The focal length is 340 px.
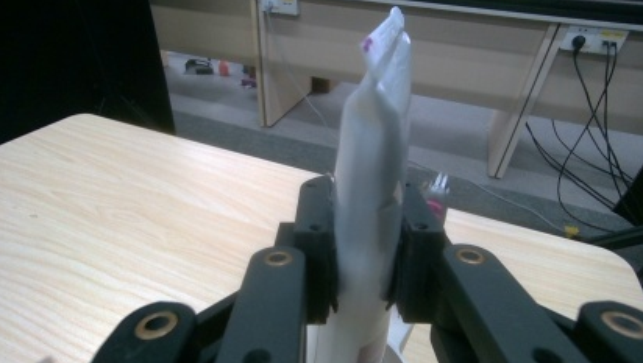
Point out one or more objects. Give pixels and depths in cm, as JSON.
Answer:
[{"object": "white tube", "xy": [372, 172], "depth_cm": 7.0}]

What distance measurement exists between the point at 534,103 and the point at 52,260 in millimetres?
1509

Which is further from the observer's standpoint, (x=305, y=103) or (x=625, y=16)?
(x=305, y=103)

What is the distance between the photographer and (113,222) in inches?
14.64

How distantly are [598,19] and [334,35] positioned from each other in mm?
937

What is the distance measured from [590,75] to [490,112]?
0.945 m

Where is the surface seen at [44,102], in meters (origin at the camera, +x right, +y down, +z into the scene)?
(-0.974, -0.280, 1.191)

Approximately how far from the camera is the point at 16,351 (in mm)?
260

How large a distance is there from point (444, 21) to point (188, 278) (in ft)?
4.317

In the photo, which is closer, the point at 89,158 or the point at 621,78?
the point at 89,158

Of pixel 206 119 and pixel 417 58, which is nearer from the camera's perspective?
pixel 417 58

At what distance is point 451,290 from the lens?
2.60 inches

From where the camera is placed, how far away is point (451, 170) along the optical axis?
159.3 centimetres

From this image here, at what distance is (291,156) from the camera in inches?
64.84

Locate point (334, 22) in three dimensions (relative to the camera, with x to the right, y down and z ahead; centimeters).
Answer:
(5.6, -67.1, 142.3)

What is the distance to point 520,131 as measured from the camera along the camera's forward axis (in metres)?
1.398

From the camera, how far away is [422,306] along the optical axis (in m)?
0.081

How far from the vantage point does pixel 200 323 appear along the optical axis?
0.064 meters
